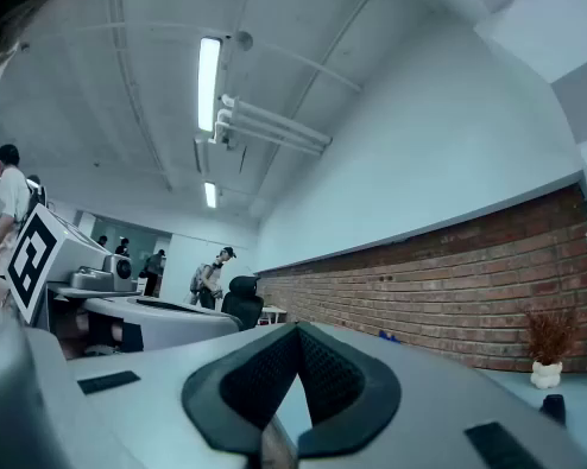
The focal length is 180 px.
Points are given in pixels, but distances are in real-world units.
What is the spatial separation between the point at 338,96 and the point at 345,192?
49.21 inches

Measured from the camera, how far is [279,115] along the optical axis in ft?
5.805

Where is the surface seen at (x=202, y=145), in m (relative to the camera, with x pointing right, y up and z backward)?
(-1.300, 1.268, -2.262)

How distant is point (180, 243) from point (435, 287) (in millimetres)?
5232

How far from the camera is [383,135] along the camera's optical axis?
3.784 feet

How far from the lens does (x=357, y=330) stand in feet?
3.913

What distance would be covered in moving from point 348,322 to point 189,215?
4.849 m

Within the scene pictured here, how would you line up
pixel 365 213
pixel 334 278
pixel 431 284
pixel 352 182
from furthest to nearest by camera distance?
pixel 334 278
pixel 352 182
pixel 365 213
pixel 431 284

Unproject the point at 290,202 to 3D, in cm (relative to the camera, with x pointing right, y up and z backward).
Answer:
(-5.0, 53.9, -297.7)

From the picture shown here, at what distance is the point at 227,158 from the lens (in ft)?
8.334

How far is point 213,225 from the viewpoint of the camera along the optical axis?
4.782 meters

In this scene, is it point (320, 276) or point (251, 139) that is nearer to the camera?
point (320, 276)

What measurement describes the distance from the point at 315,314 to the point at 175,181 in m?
4.670

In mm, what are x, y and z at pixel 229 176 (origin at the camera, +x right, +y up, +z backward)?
(-1118, 1021, -2985)

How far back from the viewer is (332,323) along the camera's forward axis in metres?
1.484

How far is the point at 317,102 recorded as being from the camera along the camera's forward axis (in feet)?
6.068

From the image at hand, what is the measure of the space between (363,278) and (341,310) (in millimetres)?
362

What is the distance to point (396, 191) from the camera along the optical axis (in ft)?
3.216

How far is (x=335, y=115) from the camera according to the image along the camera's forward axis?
1982mm

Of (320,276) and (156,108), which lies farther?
(156,108)

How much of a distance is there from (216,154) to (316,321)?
2.621 metres

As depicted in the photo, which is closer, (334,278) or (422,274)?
(422,274)

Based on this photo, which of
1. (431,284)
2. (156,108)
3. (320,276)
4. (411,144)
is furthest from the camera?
(156,108)
